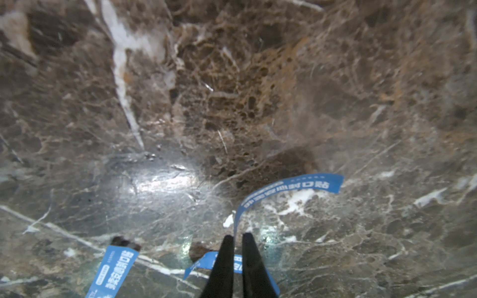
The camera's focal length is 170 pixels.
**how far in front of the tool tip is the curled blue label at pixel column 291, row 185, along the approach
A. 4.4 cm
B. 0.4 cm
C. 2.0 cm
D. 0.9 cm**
C

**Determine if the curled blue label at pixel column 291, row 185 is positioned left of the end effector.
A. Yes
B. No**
B

